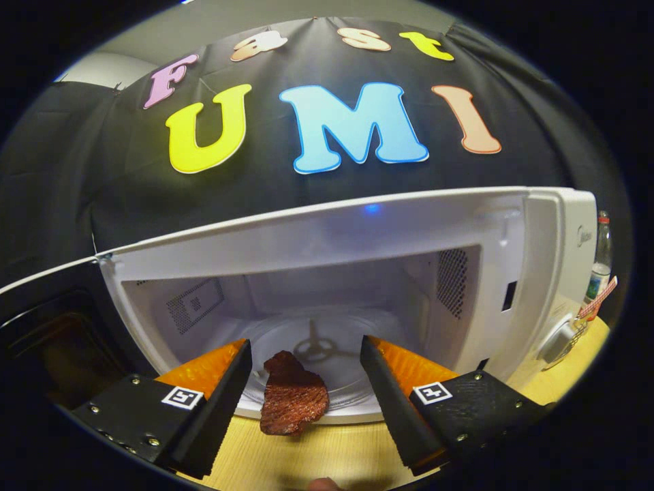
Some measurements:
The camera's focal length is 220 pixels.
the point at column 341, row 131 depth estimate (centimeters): 47.5
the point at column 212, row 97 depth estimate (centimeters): 47.8
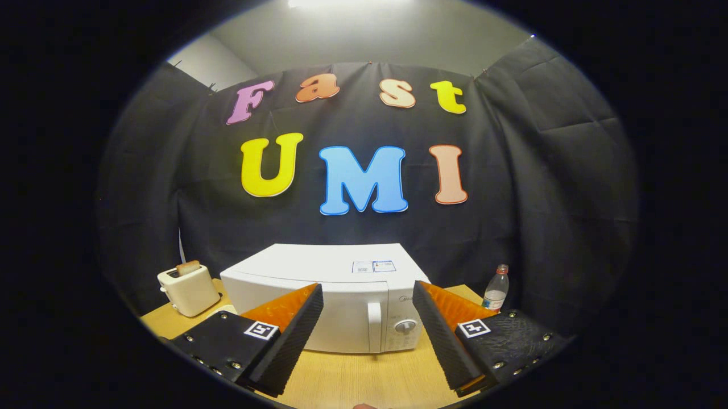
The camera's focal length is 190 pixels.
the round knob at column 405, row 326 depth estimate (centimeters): 26.4
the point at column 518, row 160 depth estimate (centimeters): 57.7
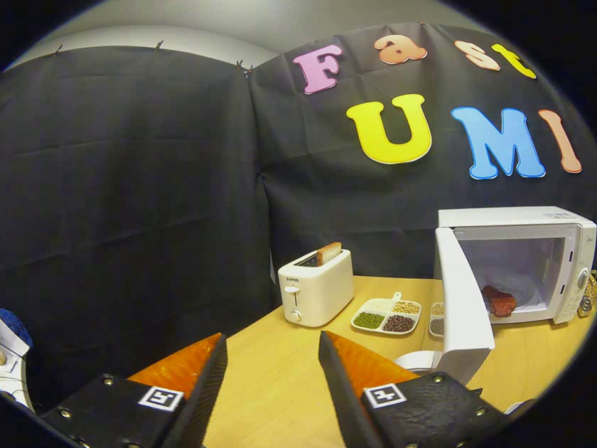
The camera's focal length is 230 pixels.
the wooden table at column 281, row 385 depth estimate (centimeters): 29.1
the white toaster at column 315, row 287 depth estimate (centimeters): 45.8
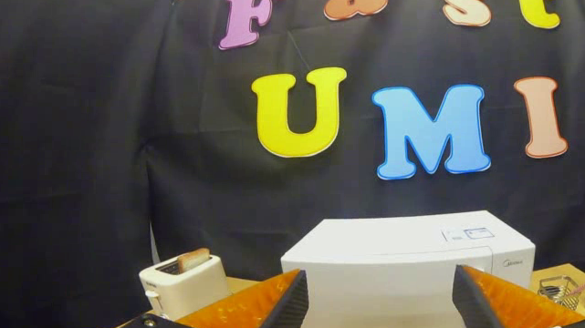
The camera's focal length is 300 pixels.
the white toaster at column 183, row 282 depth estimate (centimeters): 54.9
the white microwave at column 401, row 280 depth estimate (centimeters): 38.8
